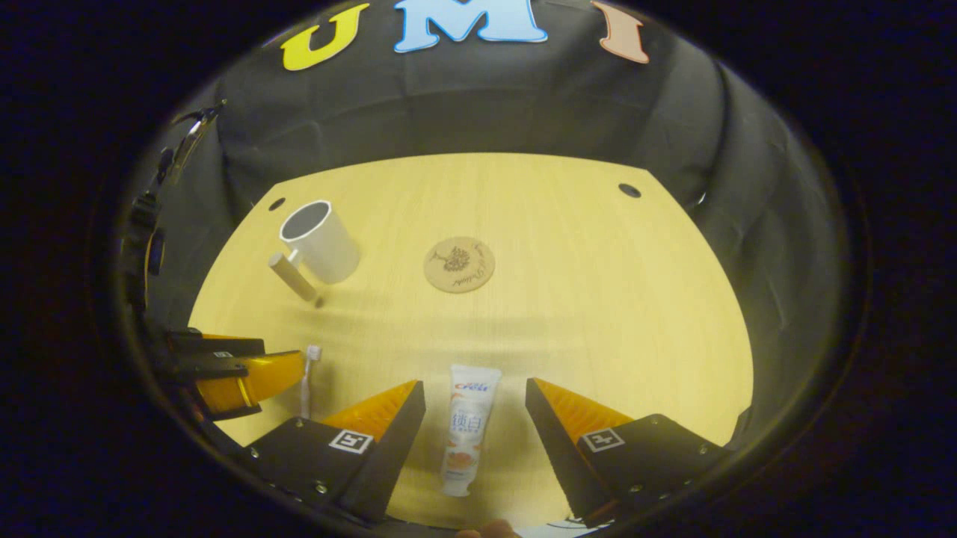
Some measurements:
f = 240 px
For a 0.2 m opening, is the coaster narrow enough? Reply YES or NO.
YES.

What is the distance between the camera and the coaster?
Approximately 0.324 m.

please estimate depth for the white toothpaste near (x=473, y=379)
Approximately 0.210 m.

